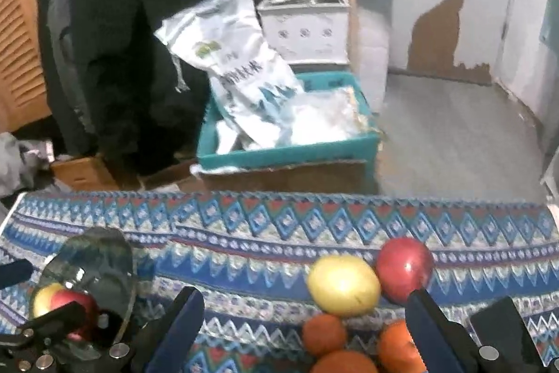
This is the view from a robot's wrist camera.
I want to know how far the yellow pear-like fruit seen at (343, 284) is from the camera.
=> around 0.280 metres
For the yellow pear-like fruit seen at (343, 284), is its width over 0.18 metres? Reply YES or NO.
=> NO
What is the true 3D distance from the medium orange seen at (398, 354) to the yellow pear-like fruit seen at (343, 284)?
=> around 0.090 metres
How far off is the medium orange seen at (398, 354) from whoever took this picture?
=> around 0.244 metres
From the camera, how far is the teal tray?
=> around 0.528 metres
